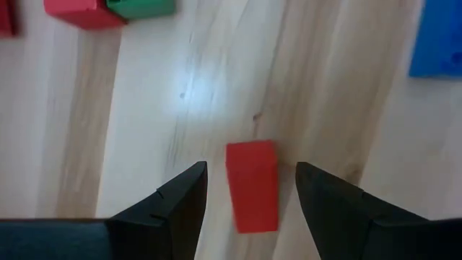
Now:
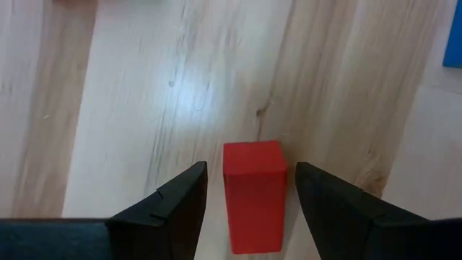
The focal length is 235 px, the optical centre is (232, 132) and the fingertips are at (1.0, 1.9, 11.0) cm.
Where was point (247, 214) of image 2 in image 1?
[247, 200]
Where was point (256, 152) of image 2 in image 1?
[253, 150]
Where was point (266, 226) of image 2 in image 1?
[263, 209]
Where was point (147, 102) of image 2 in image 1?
[164, 111]
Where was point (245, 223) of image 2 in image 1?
[245, 207]
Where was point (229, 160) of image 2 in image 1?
[230, 157]
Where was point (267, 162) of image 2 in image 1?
[261, 158]
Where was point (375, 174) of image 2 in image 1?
[352, 167]
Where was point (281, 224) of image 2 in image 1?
[274, 207]
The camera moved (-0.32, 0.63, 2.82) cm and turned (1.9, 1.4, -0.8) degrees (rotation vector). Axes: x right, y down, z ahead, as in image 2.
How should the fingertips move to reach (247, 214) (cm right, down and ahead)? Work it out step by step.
Same point in image 1: (247, 200)
Lens distortion: small
Corrected for the turn = (247, 200) rotated by (-1.9, -1.4, 0.8) degrees = (240, 209)
Parallax in x = 240 − 247 = -7 px, too small to triangulate
Depth by eye ≈ 11.7 cm
Right of the camera = (x − centre x) × depth ÷ focal length = (247 − 232) × 11.7 ÷ 235 = 0.7 cm
Down from the camera = (y − centre y) × depth ÷ focal length = (214 − 132) × 11.7 ÷ 235 = 4.1 cm
Offset = (right, down, depth) − fingertips = (0.7, 4.1, 11.7) − (1.0, 1.9, 11.0) = (-0.3, 2.2, 0.7) cm
Is that point where the fingertips would close? no
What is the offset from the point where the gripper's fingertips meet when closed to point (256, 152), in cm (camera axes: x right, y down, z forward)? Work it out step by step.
Same point in image 1: (253, 150)
Lens distortion: small
Corrected for the turn = (253, 150) rotated by (-1.9, -1.4, 0.8) degrees = (247, 158)
Parallax in x = 247 − 256 = -9 px, too small to triangulate
Depth by eye ≈ 12.0 cm
Right of the camera = (x − centre x) × depth ÷ focal length = (256 − 232) × 12.0 ÷ 235 = 1.2 cm
Down from the camera = (y − centre y) × depth ÷ focal length = (152 − 132) × 12.0 ÷ 235 = 1.0 cm
Offset = (right, down, depth) − fingertips = (1.2, 1.0, 12.0) − (1.0, 1.9, 11.0) = (0.2, -0.9, 1.0) cm
Is that point where the fingertips would close? maybe
